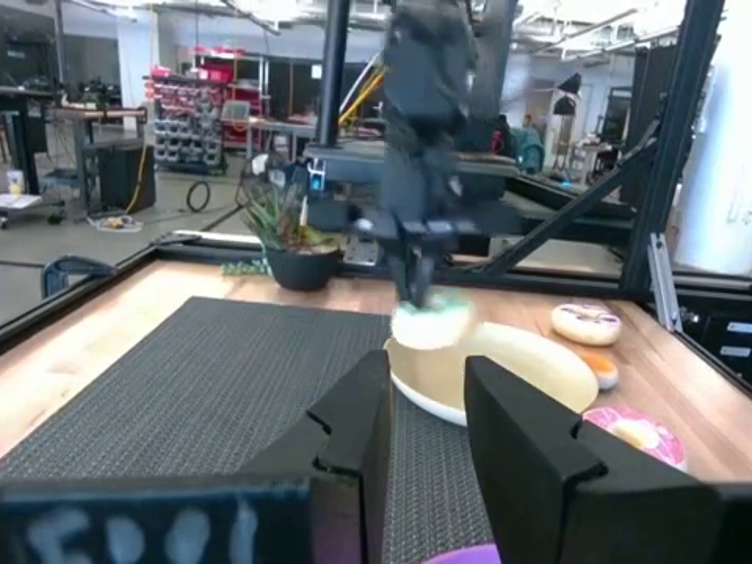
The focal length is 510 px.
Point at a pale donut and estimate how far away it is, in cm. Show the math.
Position in the image: (583, 321)
Opposite edges: (552, 325), (621, 325)
Size in pixels = 621 - 552 = 69 px
Physical size ≈ 7.3 cm
Depth = focal length * physical size / size in pixels = 510 * 7.3 / 69 = 54.0 cm
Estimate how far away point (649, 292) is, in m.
0.71
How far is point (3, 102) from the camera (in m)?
3.18
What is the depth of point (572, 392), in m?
0.42
